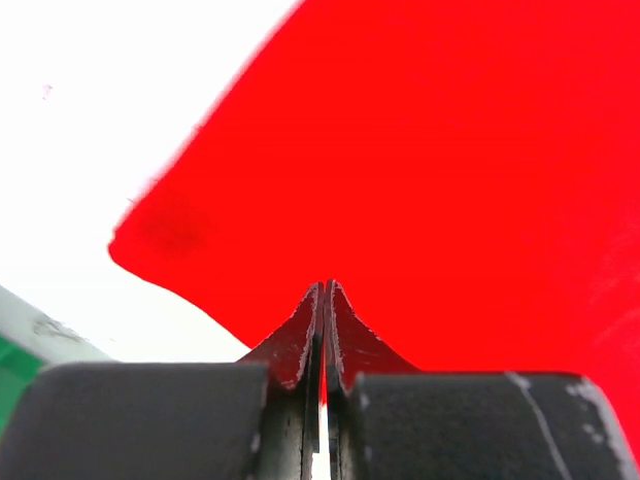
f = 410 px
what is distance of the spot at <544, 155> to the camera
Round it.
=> 19 centimeters or so.
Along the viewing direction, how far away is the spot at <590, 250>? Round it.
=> It's roughly 21 centimeters from the lens.
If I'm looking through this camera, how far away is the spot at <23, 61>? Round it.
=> About 17 centimeters from the camera.
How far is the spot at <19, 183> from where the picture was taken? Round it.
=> 18 centimeters from the camera.
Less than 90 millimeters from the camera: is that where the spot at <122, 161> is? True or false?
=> False.
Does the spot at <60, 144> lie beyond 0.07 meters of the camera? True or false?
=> True.
